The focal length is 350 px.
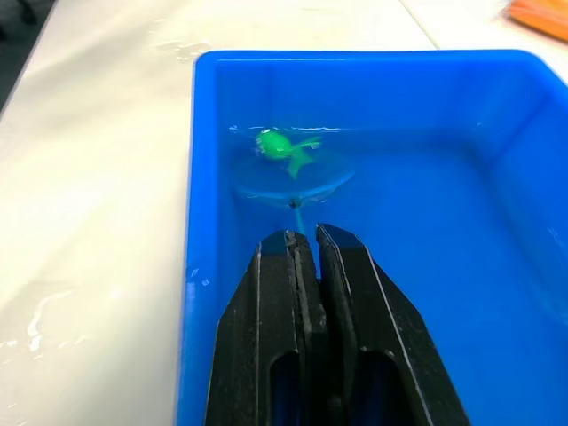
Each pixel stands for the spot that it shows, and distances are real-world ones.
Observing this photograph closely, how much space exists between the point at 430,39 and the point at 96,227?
36.3 centimetres

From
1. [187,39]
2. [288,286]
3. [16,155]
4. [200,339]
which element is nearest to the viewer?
[288,286]

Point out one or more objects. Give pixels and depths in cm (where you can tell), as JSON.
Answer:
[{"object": "green fish", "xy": [281, 145], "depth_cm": 20.3}, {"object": "net", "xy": [295, 185]}]

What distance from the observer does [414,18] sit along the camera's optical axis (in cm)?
39.1

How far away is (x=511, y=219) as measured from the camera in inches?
8.00

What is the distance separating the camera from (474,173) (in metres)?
0.223

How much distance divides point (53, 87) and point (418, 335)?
343 millimetres

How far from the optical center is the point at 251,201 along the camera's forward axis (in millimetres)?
188

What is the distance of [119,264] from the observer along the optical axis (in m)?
0.194

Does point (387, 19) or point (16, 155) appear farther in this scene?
point (387, 19)

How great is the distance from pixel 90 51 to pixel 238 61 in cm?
22.8

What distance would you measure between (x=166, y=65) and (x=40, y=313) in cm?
23.3

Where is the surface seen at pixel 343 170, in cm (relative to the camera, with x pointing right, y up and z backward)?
(3.5, 2.4, -20.6)

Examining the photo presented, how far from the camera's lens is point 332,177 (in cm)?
20.1

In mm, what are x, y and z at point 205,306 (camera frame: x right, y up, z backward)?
(-24, -29, -106)

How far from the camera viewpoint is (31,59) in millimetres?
312

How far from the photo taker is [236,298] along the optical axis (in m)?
0.065

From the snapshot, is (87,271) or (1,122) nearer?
(87,271)
